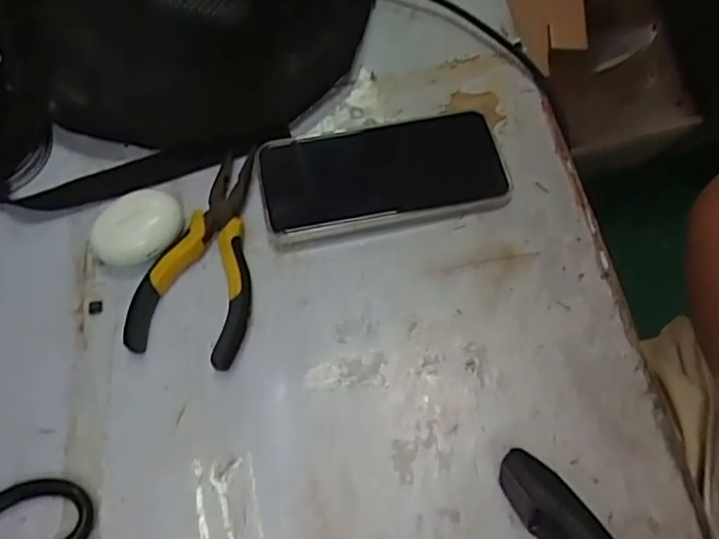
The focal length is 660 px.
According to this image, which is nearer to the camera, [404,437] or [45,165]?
[404,437]

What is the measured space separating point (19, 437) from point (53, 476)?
1.28 inches

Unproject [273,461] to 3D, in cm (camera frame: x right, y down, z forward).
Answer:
(-4.8, 10.7, 36.7)

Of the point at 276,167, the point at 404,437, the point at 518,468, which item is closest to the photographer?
the point at 518,468

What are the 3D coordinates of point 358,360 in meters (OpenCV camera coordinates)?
(-0.001, 0.054, 0.397)

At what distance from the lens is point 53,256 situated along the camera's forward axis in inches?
17.00

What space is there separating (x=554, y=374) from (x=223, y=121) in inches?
13.80

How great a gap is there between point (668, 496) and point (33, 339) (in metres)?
0.381

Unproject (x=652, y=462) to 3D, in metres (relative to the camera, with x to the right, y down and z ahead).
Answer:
(0.161, 0.106, 0.364)

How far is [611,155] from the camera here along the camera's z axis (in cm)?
133.1

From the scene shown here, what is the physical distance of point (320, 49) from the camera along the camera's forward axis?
1.888 feet

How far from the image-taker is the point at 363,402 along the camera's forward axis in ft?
1.251

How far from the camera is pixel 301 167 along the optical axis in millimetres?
458

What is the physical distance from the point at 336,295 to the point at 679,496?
0.223 meters

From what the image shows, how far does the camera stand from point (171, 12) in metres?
0.435

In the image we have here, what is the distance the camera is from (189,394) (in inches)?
15.29

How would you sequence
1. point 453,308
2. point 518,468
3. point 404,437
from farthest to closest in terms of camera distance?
point 453,308 > point 404,437 > point 518,468

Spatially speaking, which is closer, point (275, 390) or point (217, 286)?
point (275, 390)

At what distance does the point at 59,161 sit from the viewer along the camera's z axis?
1.554ft

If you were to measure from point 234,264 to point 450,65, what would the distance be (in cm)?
23.1

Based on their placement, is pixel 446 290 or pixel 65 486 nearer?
pixel 65 486

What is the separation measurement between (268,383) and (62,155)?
23.7 centimetres

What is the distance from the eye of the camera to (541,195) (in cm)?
44.7
